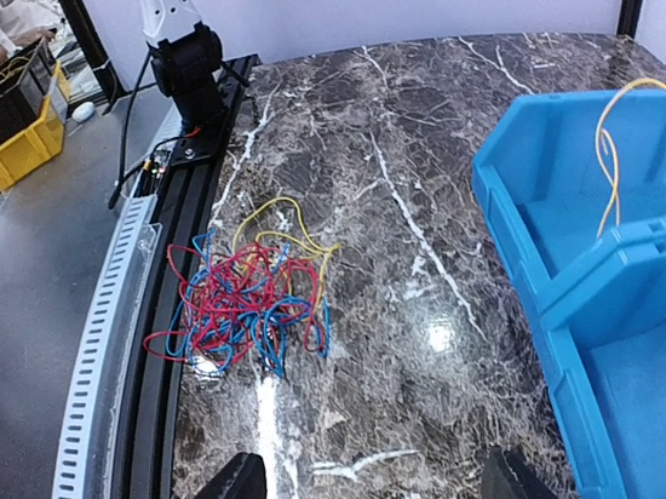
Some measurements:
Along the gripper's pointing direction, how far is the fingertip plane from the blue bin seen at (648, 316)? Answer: Approximately 150 mm.
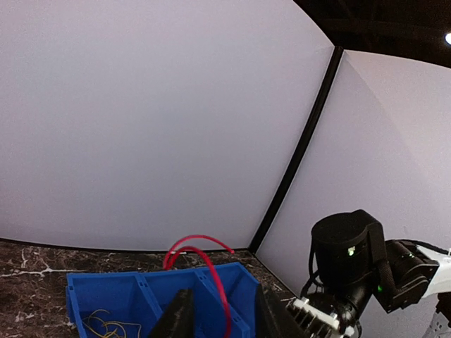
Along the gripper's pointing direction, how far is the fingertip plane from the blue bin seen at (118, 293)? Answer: Approximately 224 mm.
